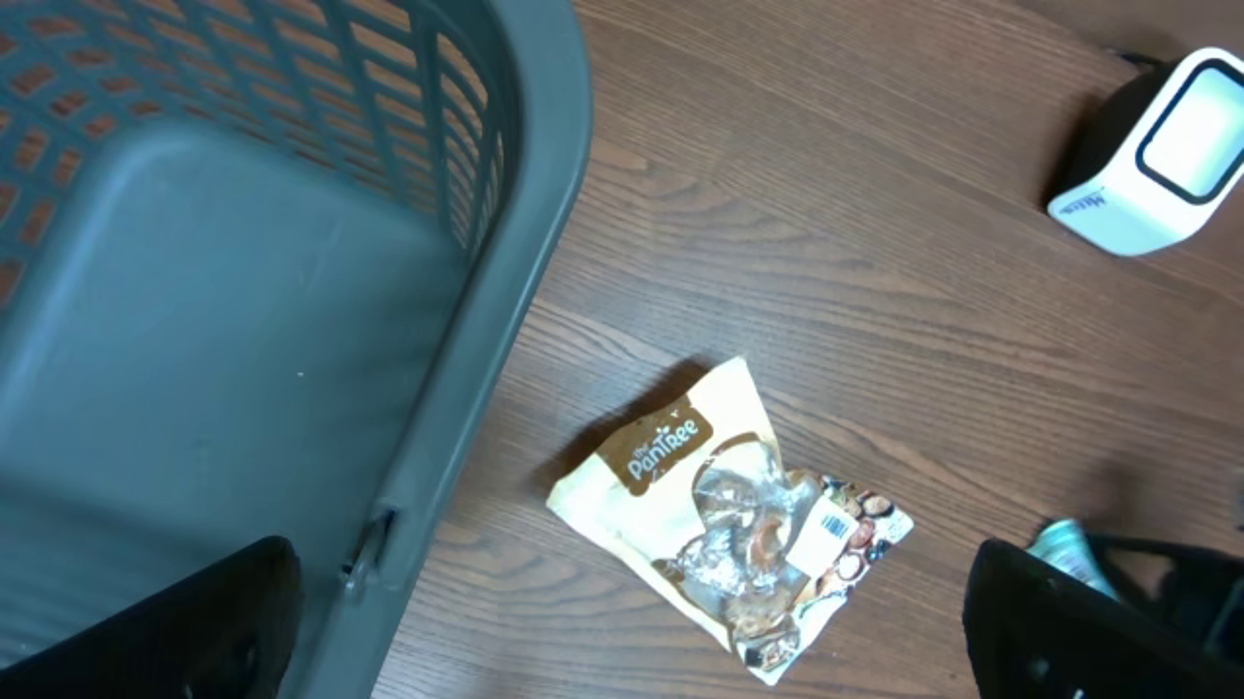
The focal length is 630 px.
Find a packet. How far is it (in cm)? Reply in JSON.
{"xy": [749, 536], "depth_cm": 41.6}
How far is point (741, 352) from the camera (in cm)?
45.5
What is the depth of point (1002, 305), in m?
0.493
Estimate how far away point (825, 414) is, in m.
0.463
